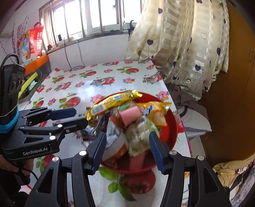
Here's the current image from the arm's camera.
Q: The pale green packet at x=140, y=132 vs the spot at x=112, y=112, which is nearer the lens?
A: The pale green packet at x=140, y=132
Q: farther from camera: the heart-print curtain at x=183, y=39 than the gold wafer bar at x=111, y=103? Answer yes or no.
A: Yes
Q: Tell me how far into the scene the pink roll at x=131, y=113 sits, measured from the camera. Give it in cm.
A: 19.5 centimeters
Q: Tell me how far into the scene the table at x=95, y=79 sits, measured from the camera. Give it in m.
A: 0.461 meters
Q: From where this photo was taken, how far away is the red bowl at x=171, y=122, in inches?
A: 8.9 inches
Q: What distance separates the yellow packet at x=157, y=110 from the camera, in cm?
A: 19.3 centimeters
